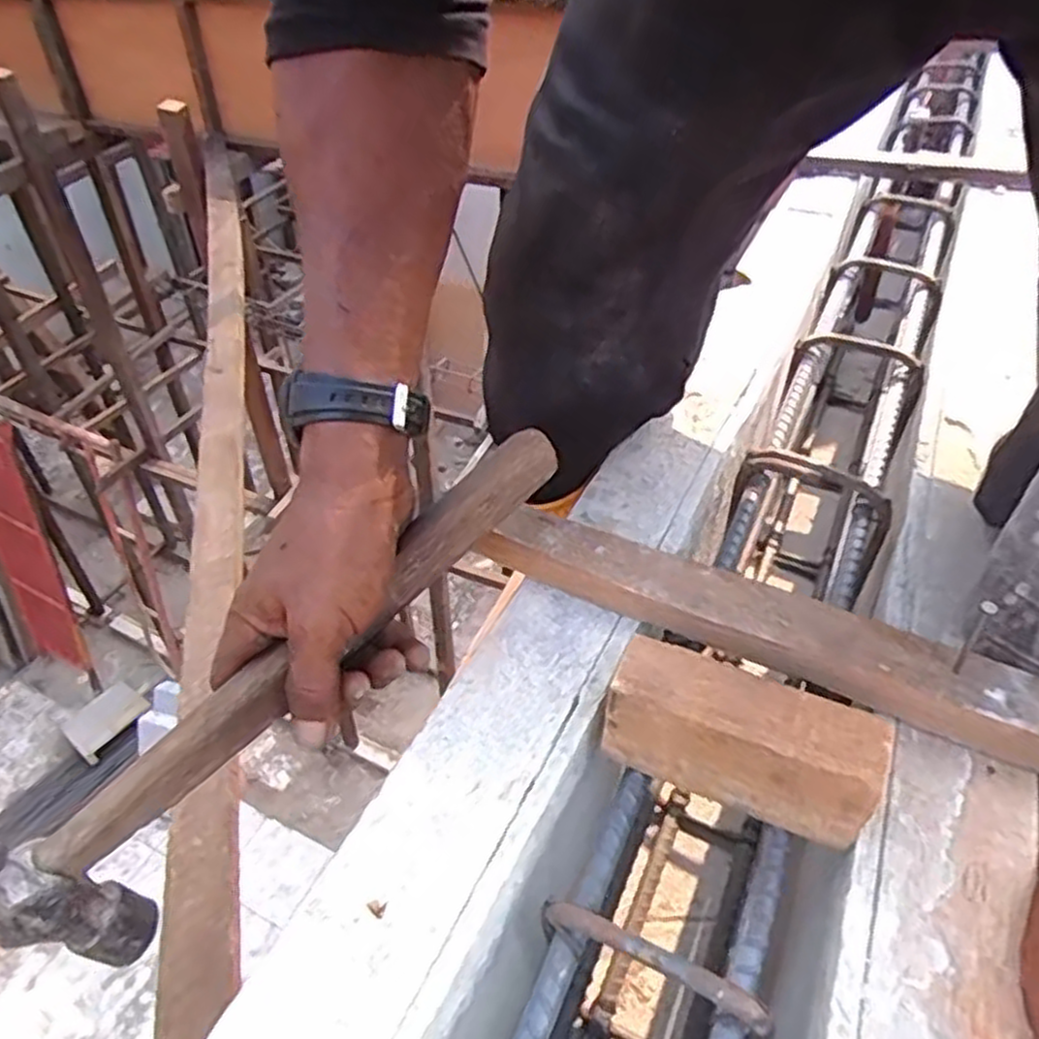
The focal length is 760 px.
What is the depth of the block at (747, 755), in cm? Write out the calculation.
Edges: (608, 695), (884, 792)
True size: about 11.9 cm
Size in pixels = sqrt((884 - 608)^2 + (792 - 695)^2) = 293 px
Distance = focal length * true size / size in pixels = 760 * 11.9 / 293 = 30.9 cm
